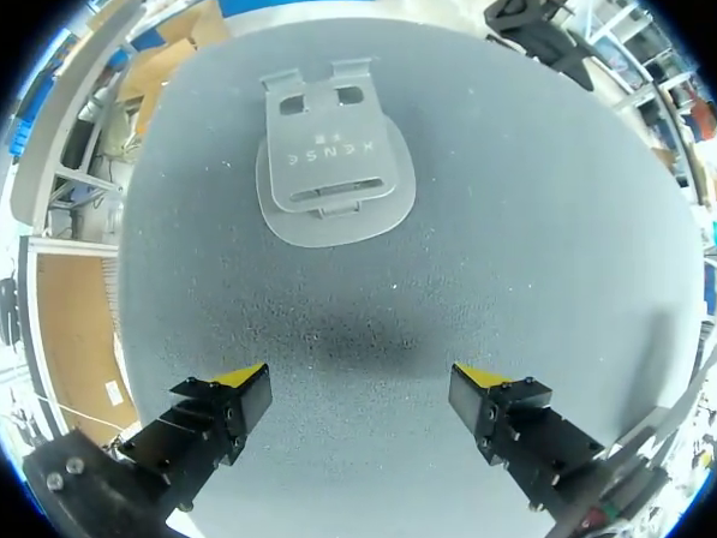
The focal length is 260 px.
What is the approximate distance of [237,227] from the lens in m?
0.13

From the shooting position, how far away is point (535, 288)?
0.427 feet

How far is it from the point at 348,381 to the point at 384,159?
0.375 ft

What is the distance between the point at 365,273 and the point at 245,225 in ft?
0.23

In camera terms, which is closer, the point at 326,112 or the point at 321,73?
the point at 326,112

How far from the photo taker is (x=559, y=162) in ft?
0.44

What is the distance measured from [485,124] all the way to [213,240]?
7.29 inches

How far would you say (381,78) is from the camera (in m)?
0.13

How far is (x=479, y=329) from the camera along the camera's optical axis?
12.9 centimetres

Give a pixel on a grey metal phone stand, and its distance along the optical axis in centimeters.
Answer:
(330, 165), 10.9 centimeters

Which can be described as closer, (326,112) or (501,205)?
(326,112)

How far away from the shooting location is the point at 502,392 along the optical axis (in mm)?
63

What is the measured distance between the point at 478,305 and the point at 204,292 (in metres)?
0.16

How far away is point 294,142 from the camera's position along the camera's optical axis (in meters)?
0.11

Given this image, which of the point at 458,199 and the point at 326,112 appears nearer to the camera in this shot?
the point at 326,112

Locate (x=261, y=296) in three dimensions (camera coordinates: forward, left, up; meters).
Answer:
(0.127, 0.052, -0.014)

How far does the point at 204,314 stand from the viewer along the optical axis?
0.13 metres

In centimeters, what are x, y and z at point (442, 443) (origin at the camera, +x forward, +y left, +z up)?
(12.6, -5.4, -11.1)
